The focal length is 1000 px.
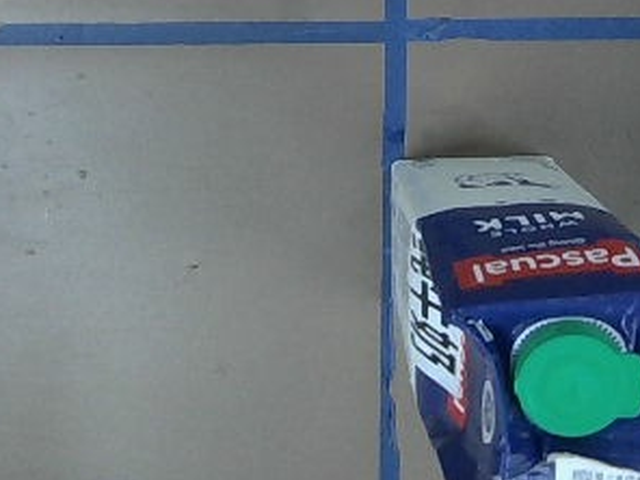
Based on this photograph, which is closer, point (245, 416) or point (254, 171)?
point (254, 171)

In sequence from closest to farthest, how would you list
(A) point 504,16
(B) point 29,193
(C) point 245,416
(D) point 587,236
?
(D) point 587,236 → (A) point 504,16 → (B) point 29,193 → (C) point 245,416

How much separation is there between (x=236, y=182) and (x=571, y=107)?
16.0 cm

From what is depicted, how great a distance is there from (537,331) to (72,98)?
0.860ft

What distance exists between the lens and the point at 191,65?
452 millimetres

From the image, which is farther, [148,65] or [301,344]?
[301,344]

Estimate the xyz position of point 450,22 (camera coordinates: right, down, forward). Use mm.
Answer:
(59, -98, 444)

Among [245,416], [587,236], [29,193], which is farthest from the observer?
[245,416]

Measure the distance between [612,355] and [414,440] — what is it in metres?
0.24

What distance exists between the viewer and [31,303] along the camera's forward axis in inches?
19.19

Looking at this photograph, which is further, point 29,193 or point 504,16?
point 29,193

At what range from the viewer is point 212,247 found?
18.80 inches

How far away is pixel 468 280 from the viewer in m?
0.30

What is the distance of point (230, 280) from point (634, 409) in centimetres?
24.2

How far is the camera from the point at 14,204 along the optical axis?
18.63 inches

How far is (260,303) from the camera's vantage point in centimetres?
48.6

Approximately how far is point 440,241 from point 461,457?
6.8 cm

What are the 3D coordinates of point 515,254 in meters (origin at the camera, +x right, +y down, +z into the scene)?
(0.060, 0.004, 0.309)

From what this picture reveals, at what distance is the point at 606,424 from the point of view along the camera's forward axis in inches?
11.28

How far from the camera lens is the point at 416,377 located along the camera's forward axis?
1.226ft

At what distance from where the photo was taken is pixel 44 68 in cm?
45.4

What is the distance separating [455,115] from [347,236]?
0.252 ft

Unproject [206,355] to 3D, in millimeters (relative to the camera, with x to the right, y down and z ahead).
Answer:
(-54, 55, 494)
